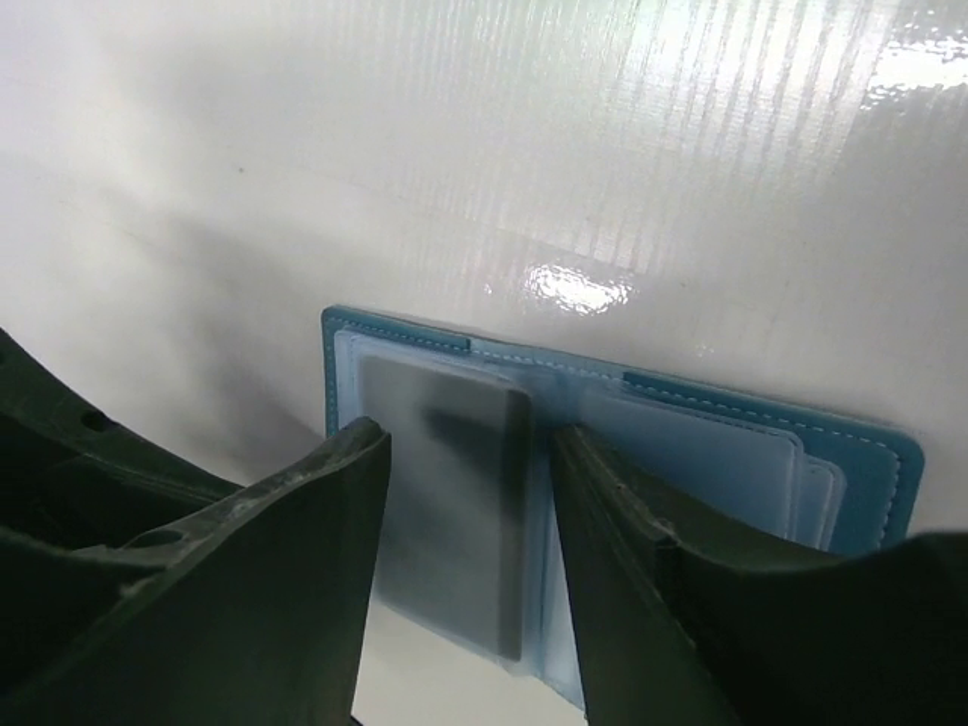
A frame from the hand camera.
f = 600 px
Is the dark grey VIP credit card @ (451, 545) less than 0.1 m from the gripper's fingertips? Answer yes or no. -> yes
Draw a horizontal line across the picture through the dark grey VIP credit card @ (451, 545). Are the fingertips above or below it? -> above
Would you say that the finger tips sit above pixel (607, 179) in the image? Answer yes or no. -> no
